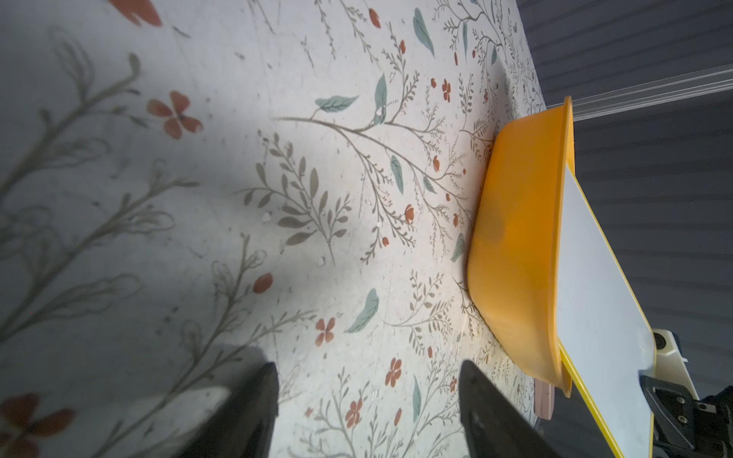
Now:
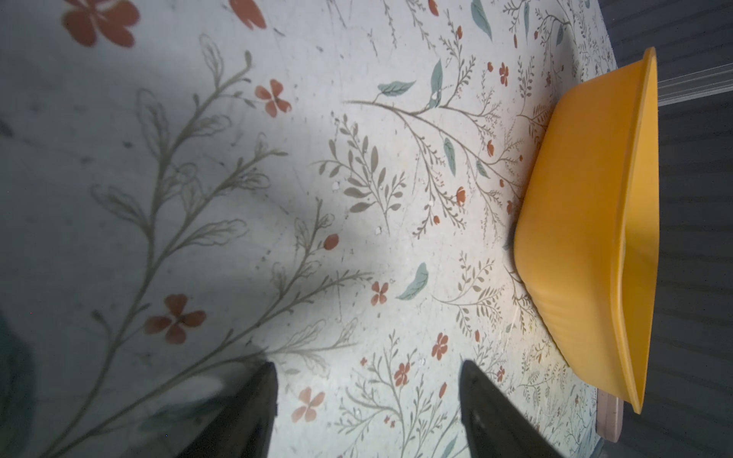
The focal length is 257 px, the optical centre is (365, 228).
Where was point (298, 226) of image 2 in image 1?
[217, 271]
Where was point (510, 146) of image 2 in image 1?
[454, 160]
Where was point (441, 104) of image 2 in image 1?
[386, 120]
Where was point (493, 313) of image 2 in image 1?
[444, 326]
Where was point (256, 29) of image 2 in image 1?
[146, 26]
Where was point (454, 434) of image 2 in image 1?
[412, 456]
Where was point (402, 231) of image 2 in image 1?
[349, 258]
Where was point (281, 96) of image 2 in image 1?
[187, 113]
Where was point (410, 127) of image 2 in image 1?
[353, 145]
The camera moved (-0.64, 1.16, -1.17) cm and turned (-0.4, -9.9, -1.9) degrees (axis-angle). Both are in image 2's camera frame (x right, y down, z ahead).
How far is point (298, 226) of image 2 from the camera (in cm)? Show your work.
In image 1: (217, 271)
Lens distortion: small
With the camera's turn undone = (217, 271) rotated by (0.4, 9.9, 1.9) degrees = (270, 262)
Shift in y = 262 - 226 = 36 px
Pixels from centre = 262 - 228 = 34 px
Depth = (focal length × move down - pixels from centre × move ahead) / shift = (257 × 1.16 - 34 × (-1.17)) / 36 = (298.12 - (-39.78)) / 36 = 337.9 / 36 = 9.4 cm
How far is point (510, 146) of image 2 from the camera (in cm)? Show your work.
In image 1: (454, 160)
Lens distortion: small
With the camera's turn undone = (454, 160) rotated by (0.4, 9.9, 1.9) degrees = (510, 156)
Shift in y = 156 - 146 = 10 px
Pixels from centre = 156 - 228 = -72 px
Depth = (focal length × move down - pixels from centre × move ahead) / shift = (257 × 1.16 - (-72) × (-1.17)) / 10 = (298.12 - 84.24) / 10 = 213.88 / 10 = 21.4 cm
